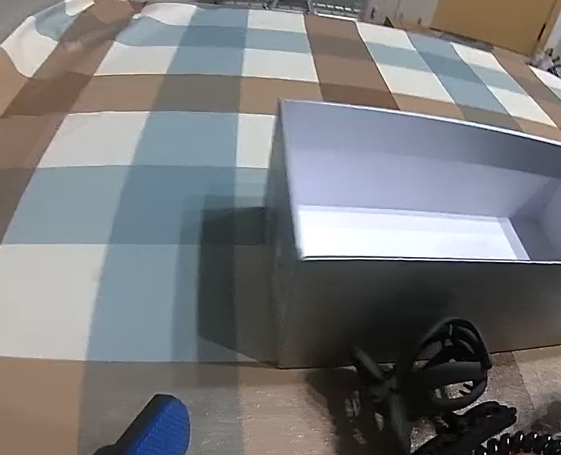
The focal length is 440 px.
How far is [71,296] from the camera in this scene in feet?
0.593

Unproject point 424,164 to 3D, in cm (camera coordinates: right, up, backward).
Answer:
(7.4, 3.4, -22.1)

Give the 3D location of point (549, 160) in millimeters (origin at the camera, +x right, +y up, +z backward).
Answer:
(153, 43, -219)

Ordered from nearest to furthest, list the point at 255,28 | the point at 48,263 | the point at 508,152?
the point at 48,263 → the point at 508,152 → the point at 255,28

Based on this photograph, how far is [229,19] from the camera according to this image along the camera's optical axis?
0.453 meters

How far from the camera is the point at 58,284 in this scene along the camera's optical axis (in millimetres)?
185

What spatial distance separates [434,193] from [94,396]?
0.649ft

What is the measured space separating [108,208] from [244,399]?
4.96 inches

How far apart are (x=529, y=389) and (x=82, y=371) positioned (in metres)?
0.194

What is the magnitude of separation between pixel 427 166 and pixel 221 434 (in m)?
0.164

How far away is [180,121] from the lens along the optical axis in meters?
0.287

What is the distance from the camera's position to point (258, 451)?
0.142 m

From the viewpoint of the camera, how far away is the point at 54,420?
0.460 feet

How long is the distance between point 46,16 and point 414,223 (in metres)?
0.397

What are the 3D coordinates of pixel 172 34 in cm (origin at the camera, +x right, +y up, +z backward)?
(-11.6, 19.3, -40.5)

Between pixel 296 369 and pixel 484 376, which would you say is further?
pixel 296 369

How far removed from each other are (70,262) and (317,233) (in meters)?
0.124

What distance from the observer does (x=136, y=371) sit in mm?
160

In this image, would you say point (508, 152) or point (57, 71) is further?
point (57, 71)

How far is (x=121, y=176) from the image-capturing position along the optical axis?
242mm

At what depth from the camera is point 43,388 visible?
0.487 feet

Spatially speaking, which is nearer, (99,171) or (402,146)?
(402,146)

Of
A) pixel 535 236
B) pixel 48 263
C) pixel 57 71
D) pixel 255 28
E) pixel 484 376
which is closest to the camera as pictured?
pixel 484 376
